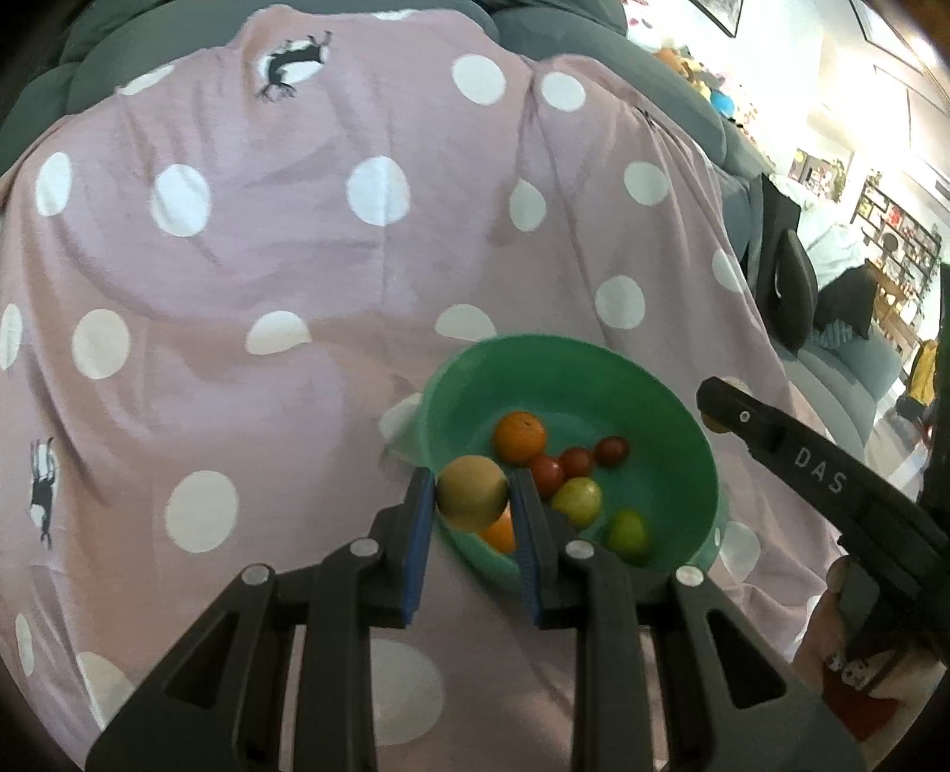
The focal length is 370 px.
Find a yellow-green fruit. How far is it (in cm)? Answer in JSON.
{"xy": [473, 483], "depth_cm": 11.4}
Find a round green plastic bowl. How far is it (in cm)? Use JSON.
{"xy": [585, 392], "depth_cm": 30.4}
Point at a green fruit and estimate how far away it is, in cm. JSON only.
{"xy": [579, 497], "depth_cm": 23.2}
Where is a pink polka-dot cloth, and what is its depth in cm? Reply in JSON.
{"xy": [245, 258], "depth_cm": 27.8}
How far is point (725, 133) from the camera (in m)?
0.637
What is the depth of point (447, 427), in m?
0.261
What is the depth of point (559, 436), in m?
0.305
